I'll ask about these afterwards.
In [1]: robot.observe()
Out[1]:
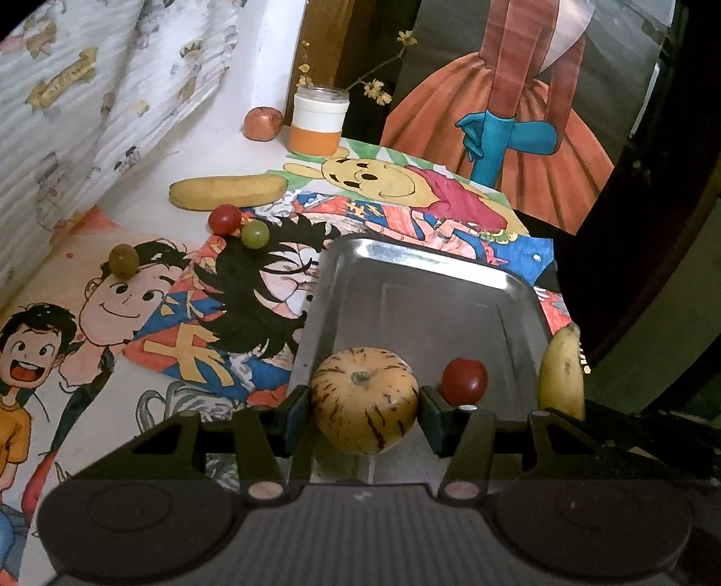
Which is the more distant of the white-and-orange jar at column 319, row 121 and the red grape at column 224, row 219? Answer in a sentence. Ranking the white-and-orange jar at column 319, row 121 and the red grape at column 224, row 219 by depth, the farther comes out as the white-and-orange jar.
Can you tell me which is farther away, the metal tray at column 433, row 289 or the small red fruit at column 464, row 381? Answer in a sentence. Comparing the small red fruit at column 464, row 381 and the metal tray at column 433, row 289, the more distant object is the metal tray.
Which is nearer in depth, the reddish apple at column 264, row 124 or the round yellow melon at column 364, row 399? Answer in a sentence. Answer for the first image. Comparing the reddish apple at column 264, row 124 and the round yellow melon at column 364, row 399, the smaller distance from the camera belongs to the round yellow melon.
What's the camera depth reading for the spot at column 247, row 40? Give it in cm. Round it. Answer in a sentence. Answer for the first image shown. The picture puts the spot at column 247, row 40 at a depth of 38 centimetres.
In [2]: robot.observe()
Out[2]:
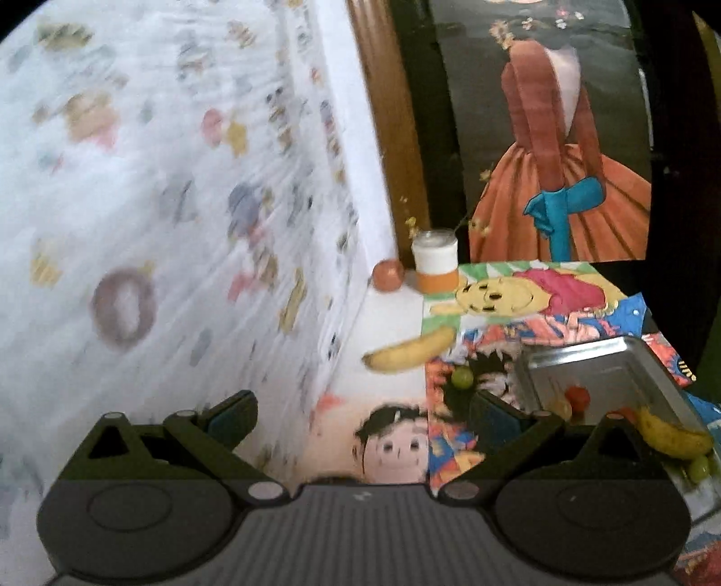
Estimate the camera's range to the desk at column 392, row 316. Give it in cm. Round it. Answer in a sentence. The desk at column 392, row 316 appears at a camera distance of 58 centimetres.
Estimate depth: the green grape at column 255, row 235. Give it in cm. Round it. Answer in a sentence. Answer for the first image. Judging by eye, the green grape at column 255, row 235 is 27 centimetres from the camera.
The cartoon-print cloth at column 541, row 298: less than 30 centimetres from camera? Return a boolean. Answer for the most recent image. false
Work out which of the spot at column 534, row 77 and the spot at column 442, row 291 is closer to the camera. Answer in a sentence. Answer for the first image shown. Between the spot at column 442, row 291 and the spot at column 534, row 77, the nearer to the camera turns out to be the spot at column 442, row 291.
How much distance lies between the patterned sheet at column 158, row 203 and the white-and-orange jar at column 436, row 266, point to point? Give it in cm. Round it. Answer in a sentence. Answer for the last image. The Euclidean distance from the patterned sheet at column 158, row 203 to the white-and-orange jar at column 436, row 266 measures 51 centimetres.
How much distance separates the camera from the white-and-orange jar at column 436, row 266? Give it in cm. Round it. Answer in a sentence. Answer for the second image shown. In camera coordinates, the white-and-orange jar at column 436, row 266 has a depth of 59 centimetres.
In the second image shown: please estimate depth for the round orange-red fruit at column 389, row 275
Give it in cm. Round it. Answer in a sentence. The estimated depth of the round orange-red fruit at column 389, row 275 from the camera is 65 centimetres.
